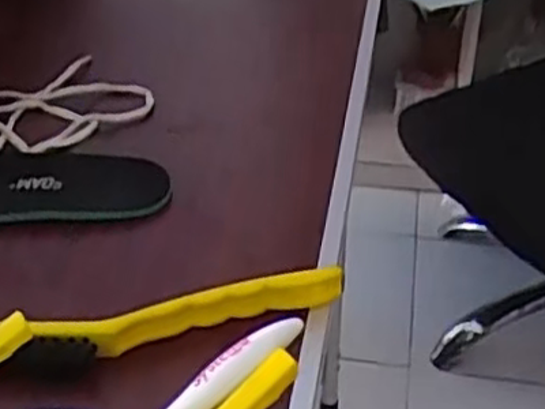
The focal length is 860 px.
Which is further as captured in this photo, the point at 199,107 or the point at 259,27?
the point at 199,107

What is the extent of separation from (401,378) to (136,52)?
1.843 feet

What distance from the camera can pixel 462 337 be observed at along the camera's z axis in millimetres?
1188

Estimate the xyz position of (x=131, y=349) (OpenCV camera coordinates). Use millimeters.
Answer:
(-73, 75, 443)

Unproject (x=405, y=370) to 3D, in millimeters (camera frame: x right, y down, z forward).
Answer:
(181, 226, 1179)

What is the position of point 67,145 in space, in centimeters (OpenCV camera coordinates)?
(-14.4, -4.2, 60.0)

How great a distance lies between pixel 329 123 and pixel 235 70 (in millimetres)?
148

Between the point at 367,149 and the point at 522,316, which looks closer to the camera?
the point at 522,316

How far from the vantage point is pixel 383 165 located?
4.704ft

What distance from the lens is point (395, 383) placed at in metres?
1.161

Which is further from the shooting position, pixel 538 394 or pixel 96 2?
pixel 538 394

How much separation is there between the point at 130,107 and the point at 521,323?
0.750 m

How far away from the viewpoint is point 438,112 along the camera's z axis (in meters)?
1.112

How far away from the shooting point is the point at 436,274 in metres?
1.396

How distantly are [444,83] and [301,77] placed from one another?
65.8 centimetres

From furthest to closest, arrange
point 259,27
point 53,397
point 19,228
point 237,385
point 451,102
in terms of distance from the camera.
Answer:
point 451,102
point 259,27
point 19,228
point 53,397
point 237,385

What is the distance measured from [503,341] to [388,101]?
1.739 feet

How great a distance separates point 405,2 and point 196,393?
0.959 meters

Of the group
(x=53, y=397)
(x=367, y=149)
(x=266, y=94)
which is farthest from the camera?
(x=367, y=149)

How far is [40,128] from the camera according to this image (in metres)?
0.643

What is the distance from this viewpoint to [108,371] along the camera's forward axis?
440mm

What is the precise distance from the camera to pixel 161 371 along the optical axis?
0.451 metres

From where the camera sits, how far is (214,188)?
566mm
